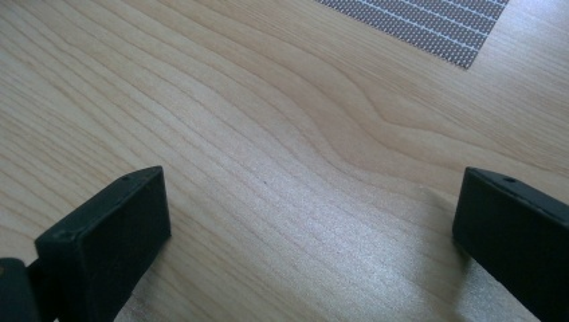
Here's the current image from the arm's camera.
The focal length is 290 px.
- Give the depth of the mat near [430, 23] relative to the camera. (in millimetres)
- 139 millimetres.
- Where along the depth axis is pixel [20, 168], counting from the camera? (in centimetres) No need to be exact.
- The depth is 11 centimetres.
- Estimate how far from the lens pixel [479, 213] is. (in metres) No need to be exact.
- Depth: 0.08 metres.
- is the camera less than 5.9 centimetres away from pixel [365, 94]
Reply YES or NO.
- NO.
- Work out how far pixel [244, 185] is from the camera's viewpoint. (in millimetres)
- The depth is 103 millimetres.
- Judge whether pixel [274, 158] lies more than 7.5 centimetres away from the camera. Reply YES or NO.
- YES.
